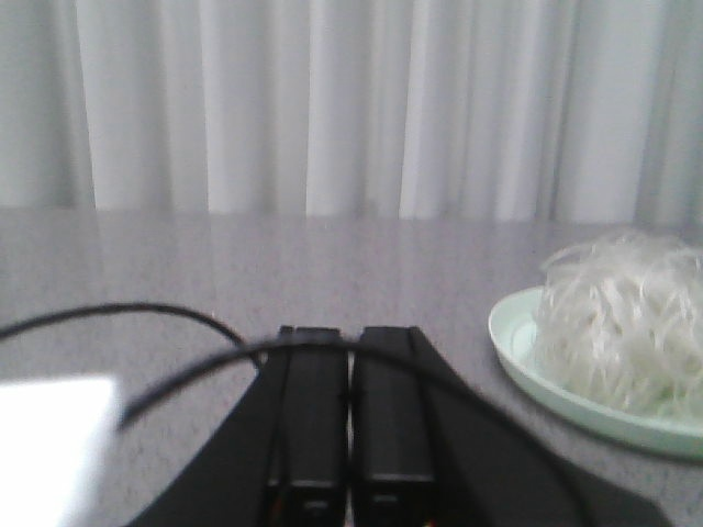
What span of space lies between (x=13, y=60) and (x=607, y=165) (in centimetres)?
76.0

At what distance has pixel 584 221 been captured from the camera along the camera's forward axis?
710 millimetres

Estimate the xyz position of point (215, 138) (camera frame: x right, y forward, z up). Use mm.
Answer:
(-177, 700, 130)

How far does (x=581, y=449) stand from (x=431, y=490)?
0.23m

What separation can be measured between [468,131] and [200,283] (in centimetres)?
41.3

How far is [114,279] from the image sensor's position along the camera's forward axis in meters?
0.49

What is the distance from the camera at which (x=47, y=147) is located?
2.386 feet

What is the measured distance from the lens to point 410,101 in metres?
0.68

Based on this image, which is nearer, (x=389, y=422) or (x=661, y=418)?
(x=389, y=422)

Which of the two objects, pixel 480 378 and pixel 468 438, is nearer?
pixel 468 438

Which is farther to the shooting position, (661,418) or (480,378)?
(480,378)

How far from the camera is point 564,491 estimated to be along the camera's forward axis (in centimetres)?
6.4

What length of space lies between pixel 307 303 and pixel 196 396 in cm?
14.5

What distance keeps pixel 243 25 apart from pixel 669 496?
0.64 meters

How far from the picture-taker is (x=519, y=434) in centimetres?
7.5

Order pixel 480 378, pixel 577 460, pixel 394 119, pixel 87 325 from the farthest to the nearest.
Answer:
1. pixel 394 119
2. pixel 87 325
3. pixel 480 378
4. pixel 577 460

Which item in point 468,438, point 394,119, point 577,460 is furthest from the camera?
point 394,119

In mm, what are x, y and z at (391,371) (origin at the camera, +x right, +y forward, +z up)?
(7, 98, -24)

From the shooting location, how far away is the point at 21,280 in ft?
1.60

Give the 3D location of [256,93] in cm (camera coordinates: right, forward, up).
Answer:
(-12.5, 70.5, 19.0)

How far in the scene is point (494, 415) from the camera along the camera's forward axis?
0.259 ft

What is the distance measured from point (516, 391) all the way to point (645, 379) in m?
0.07

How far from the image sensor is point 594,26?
65.8cm
